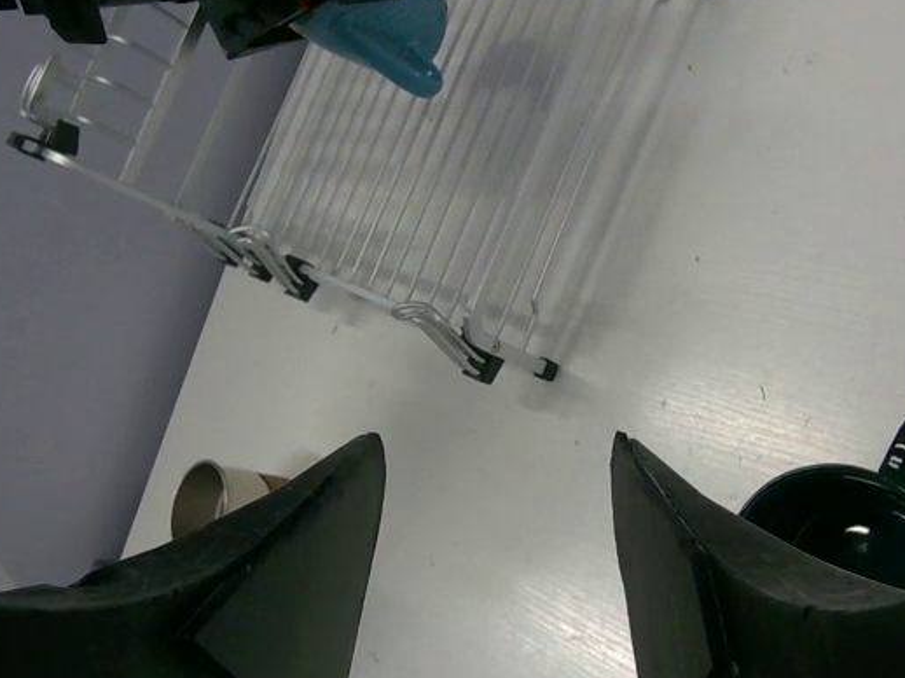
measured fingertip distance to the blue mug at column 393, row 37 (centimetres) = 40.9
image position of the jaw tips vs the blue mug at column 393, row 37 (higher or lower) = lower
